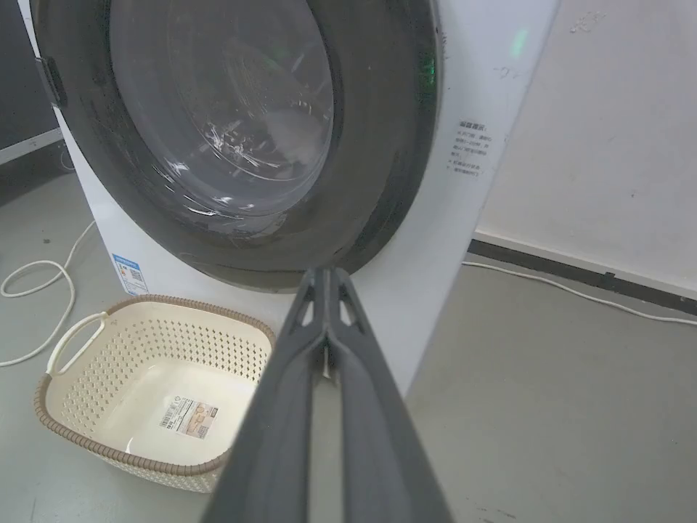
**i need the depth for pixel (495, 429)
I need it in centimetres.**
64.0 centimetres.

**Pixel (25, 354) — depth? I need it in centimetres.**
64.4 centimetres.

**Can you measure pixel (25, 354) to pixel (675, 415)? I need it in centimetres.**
128.2 centimetres.

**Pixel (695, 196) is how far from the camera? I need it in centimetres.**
77.5 centimetres.

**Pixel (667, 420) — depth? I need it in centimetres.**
67.4 centimetres.

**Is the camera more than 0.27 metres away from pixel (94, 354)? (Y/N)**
Y.

